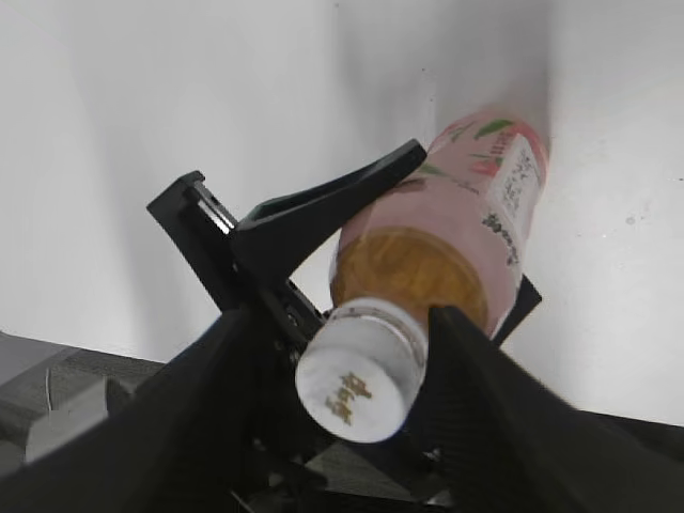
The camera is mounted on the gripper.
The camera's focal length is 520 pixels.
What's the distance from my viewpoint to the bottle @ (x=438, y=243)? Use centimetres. 16.2 centimetres
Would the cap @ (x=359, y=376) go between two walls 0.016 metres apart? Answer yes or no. no
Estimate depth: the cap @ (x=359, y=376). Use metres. 0.131 metres
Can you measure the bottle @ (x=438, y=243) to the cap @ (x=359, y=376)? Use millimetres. 52 millimetres
